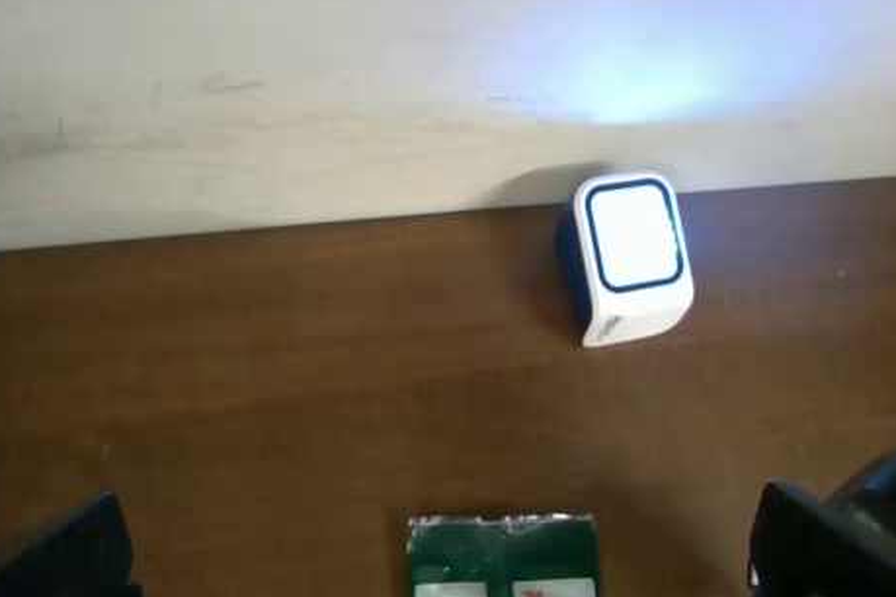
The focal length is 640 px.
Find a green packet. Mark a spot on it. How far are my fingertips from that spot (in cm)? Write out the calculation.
Where the fingertips would meet: at (441, 523), depth ~ 9.5 cm
Green packet: at (506, 570), depth ~ 45.6 cm
Ahead = object depth - fingertip depth = 45.6 - 9.5 = 36.1 cm
Right of the fingertips ~ 4.4 cm
Down from the fingertips ~ 16.2 cm
Distance = sqrt(ahead**2 + right**2 + down**2) = sqrt(36.1**2 + 4.4**2 + 16.2**2) = 39.8 cm
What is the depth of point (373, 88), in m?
0.412
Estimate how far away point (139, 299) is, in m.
0.508
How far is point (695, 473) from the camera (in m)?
0.508
